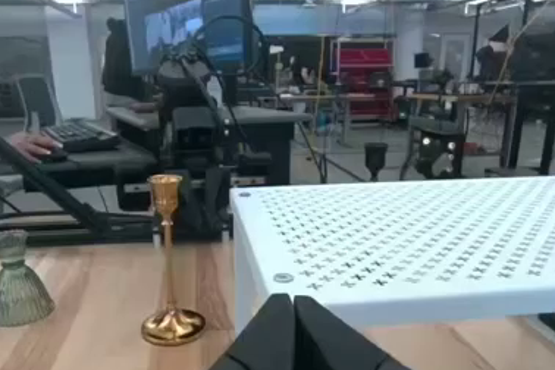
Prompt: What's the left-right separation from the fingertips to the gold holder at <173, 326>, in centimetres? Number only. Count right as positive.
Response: -8.6

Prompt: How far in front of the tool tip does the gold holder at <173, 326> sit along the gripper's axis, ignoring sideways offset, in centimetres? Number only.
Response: 32.4

